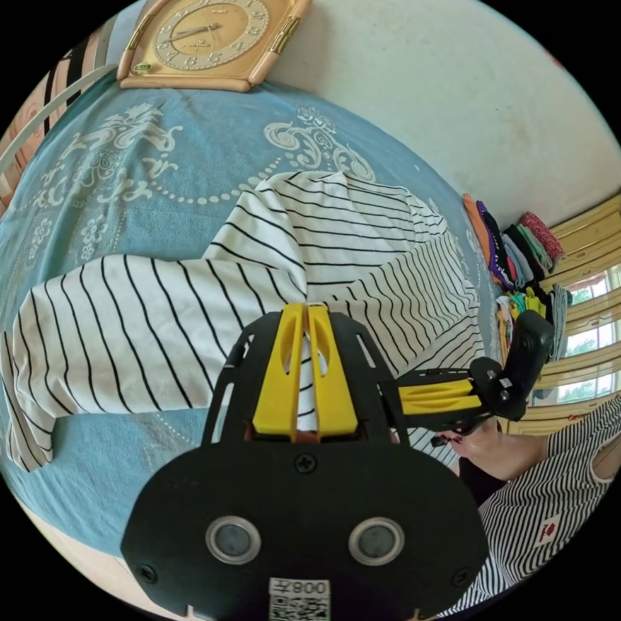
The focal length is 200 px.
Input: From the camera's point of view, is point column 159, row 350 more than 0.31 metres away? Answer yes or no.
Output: no
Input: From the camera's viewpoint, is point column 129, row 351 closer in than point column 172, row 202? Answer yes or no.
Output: yes
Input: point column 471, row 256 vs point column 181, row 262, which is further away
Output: Looks like point column 471, row 256.
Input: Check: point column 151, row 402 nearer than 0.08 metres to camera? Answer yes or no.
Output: no
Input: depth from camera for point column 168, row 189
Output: 0.261 metres from the camera.
